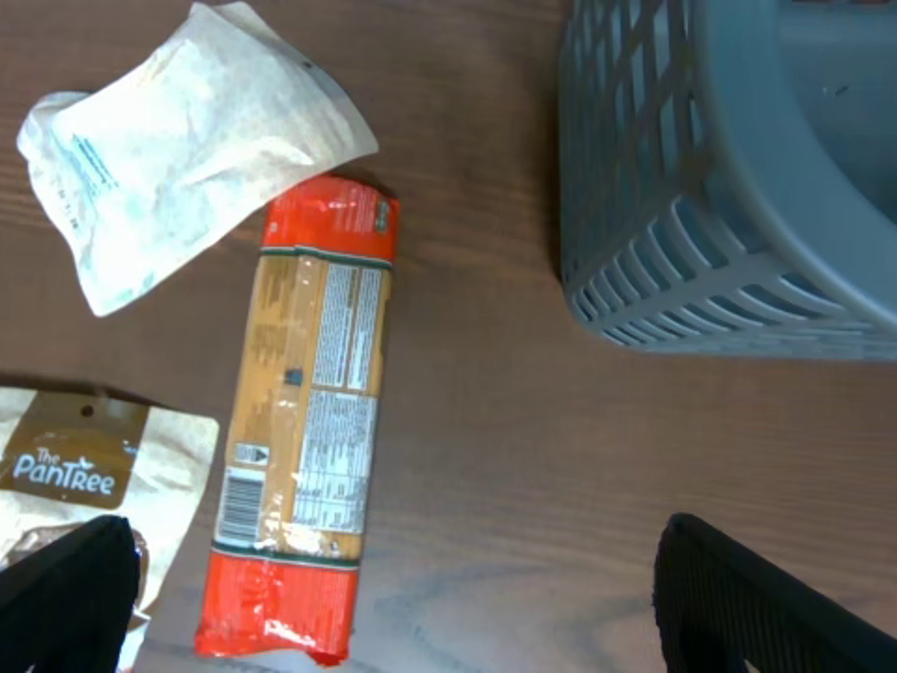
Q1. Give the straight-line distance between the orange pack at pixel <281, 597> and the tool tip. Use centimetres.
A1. 27.6 cm

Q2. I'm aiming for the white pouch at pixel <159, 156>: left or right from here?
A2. left

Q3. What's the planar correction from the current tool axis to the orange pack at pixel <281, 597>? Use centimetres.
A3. 5.4 cm left; 21.0 cm down

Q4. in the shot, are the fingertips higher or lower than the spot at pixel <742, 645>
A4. higher

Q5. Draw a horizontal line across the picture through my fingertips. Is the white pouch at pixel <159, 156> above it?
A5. yes

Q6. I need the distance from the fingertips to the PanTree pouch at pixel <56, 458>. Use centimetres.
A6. 31.4 cm

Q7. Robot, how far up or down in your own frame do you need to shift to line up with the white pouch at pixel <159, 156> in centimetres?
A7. 0.8 cm up

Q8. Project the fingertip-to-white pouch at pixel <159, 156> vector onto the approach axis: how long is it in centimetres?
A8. 31.5 cm

